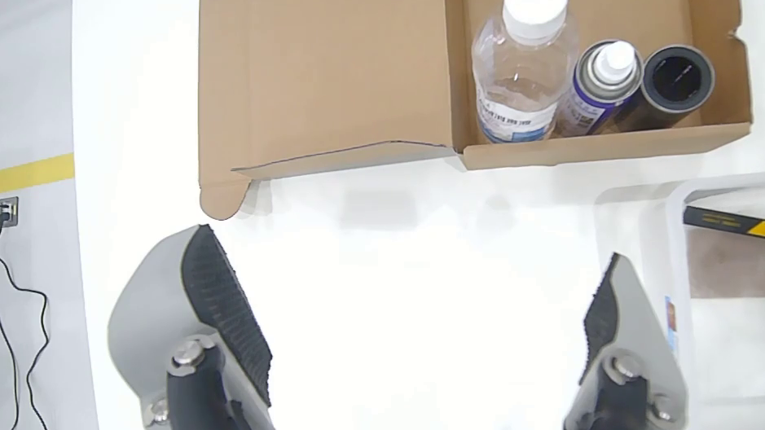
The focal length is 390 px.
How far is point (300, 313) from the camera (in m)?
0.399
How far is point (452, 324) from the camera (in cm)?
37.1
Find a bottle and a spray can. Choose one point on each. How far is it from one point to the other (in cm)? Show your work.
Bottle: pixel (526, 49), depth ~ 20.7 cm
Spray can: pixel (606, 76), depth ~ 24.7 cm
Difference in the image plane ~ 6.2 cm
Depth difference = 24.7 - 20.7 = 4.0 cm
Distance = sqrt(difference in the image plane**2 + depth difference**2) = sqrt(6.2**2 + 4.0**2) = 7.4 cm
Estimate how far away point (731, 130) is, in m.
0.265
